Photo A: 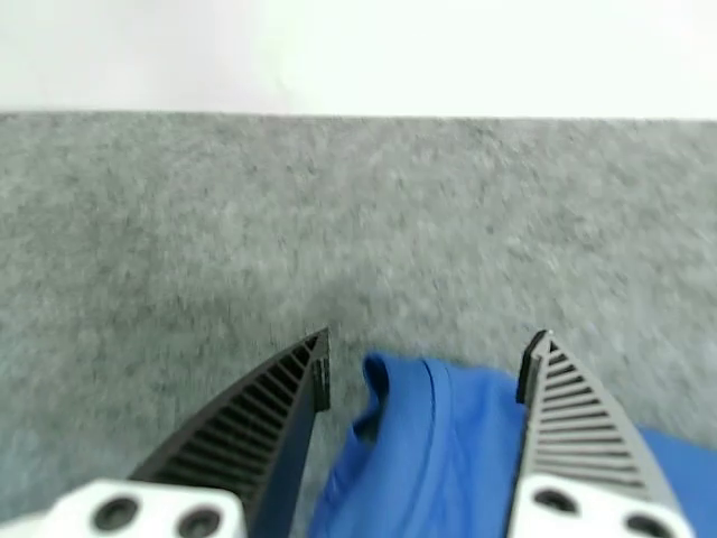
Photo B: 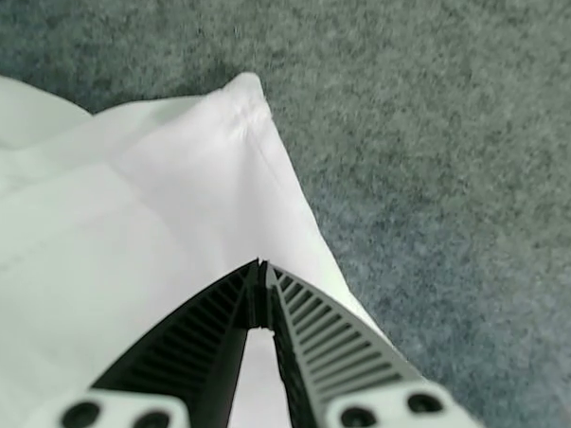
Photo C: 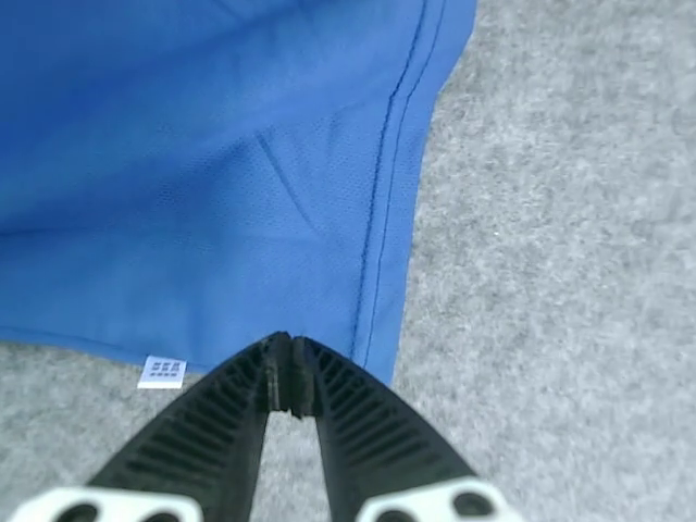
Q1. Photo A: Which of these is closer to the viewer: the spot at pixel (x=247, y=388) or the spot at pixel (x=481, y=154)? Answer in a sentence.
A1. Pretty sure it's the spot at pixel (x=247, y=388).

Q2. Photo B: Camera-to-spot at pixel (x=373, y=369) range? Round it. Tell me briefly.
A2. 0.09 m, roughly.

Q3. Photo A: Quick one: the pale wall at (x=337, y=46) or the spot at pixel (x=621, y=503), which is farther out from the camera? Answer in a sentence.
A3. The pale wall at (x=337, y=46) is farther.

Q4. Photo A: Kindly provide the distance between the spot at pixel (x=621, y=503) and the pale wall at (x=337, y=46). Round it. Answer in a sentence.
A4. I'd say 0.21 m.

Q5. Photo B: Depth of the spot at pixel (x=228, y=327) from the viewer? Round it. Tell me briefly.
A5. Roughly 0.10 m.

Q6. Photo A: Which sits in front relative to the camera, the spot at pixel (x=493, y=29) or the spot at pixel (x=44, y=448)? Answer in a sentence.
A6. The nearer one is the spot at pixel (x=44, y=448).

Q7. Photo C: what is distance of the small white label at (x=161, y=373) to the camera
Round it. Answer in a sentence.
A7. The depth is 0.19 m.

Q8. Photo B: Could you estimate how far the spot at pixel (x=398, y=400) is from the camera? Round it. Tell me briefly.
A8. About 0.07 m from the camera.

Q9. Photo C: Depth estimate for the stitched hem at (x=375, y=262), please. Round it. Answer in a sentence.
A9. I'd say 0.18 m.

